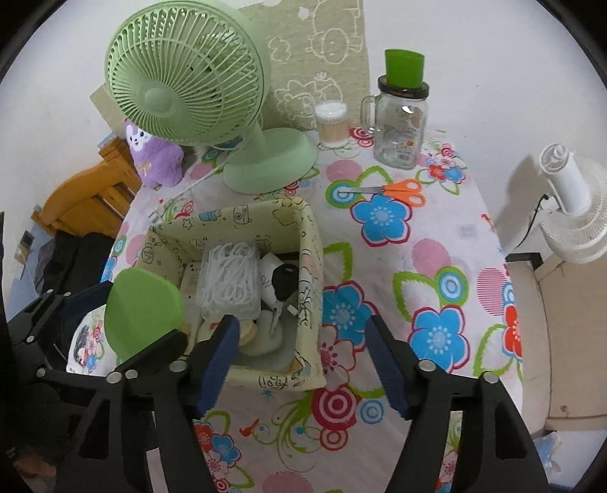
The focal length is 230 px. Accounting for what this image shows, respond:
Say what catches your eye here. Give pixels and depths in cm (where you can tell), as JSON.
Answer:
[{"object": "floral tablecloth", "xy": [436, 258], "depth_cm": 25.3}, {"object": "green fan", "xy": [190, 83], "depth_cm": 15.3}, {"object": "white fan", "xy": [573, 205]}, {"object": "storage box", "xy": [311, 243], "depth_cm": 18.7}, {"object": "cotton swab tub", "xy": [332, 125], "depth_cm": 33.7}, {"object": "black key", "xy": [283, 283], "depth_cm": 23.5}]

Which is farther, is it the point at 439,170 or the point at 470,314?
the point at 439,170

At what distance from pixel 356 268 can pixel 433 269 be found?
9.6 centimetres

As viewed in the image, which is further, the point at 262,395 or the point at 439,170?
the point at 439,170

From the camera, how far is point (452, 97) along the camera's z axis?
303 millimetres

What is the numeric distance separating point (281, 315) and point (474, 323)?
8.81 inches

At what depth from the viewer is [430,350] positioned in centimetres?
20.8

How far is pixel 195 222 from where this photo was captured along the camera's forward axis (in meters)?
0.225

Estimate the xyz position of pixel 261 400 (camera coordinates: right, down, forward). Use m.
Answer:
(-0.043, 0.153, 0.217)

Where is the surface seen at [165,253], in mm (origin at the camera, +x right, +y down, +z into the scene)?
(-168, -7, 253)

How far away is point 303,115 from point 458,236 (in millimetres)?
355

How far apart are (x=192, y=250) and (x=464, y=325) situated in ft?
1.097

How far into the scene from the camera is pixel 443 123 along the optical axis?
1.193ft

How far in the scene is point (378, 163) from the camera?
344 millimetres

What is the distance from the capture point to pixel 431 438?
0.041 meters

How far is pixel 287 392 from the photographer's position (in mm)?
218

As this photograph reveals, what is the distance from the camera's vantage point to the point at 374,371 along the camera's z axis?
0.212 meters

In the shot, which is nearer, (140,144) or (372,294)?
(372,294)
